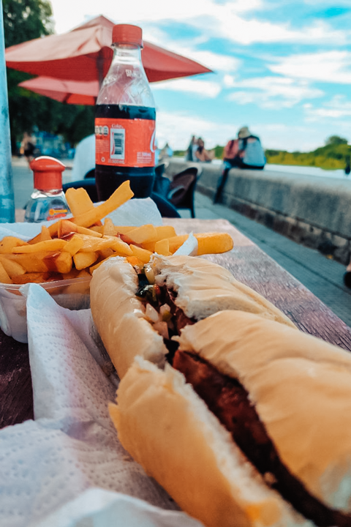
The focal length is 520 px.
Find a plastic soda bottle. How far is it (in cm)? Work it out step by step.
Position in the image: (126, 119)
Opposite edges: (127, 24), (134, 194)
Apparent span = sqrt((134 - 127)^2 + (194 - 24)^2) = 170 px
Physical span: about 18.3 cm
Depth = focal length * physical span / apparent span = 520 * 18.3 / 170 = 56.0 cm
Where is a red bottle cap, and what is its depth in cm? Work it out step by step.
Position in the image: (47, 173)
Opposite edges: (40, 156), (54, 189)
Apparent span = sqrt((54 - 40)^2 + (189 - 156)^2) = 36 px
Physical span: about 3.5 cm
Depth = focal length * physical span / apparent span = 520 * 3.5 / 36 = 50.6 cm
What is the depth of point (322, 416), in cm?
24.8
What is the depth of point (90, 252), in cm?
39.7
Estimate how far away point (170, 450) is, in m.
0.267
